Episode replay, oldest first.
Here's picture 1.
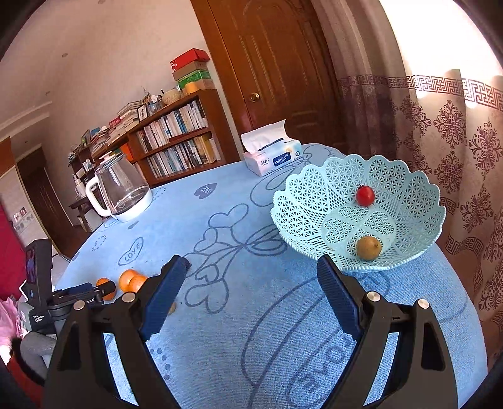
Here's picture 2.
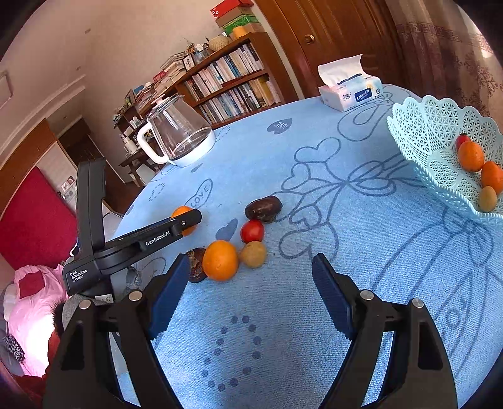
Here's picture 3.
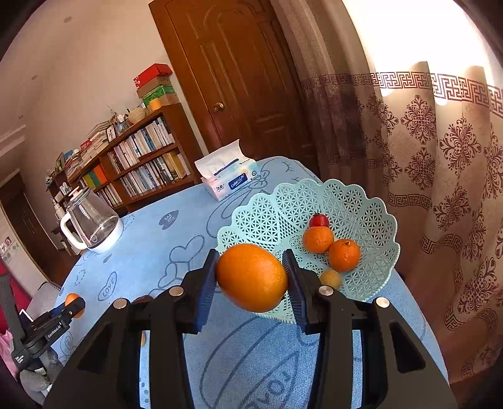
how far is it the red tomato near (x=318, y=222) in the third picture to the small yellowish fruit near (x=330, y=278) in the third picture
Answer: About 9.0 cm, straight-line.
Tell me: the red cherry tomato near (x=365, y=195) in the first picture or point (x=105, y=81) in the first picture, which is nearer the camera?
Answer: the red cherry tomato near (x=365, y=195) in the first picture
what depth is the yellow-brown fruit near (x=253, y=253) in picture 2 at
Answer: About 18.0 cm.
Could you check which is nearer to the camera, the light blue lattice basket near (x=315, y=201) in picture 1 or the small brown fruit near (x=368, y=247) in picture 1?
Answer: The small brown fruit, by the look of it.
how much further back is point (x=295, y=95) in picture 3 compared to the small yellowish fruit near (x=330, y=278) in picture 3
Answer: Roughly 92.5 cm farther from the camera.
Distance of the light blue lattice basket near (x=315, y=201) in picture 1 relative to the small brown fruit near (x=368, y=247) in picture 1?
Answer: The distance is about 12.3 cm.
